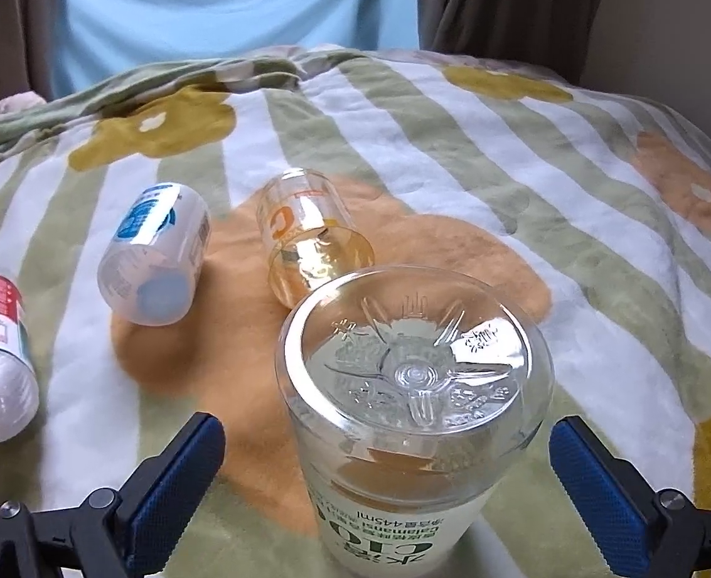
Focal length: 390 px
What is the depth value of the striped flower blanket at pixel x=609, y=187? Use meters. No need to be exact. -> 0.35 metres
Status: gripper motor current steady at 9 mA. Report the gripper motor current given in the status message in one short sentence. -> The gripper motor current is 9 mA.
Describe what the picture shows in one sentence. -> An upside-down clear plastic bottle stands between two gripper fingers on a striped, flower-patterned blanket, with three other containers lying or standing nearby.
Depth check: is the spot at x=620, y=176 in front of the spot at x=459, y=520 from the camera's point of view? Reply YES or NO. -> NO
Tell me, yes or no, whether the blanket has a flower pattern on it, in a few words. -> Yes, it has flowers.
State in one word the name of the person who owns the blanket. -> Unknown
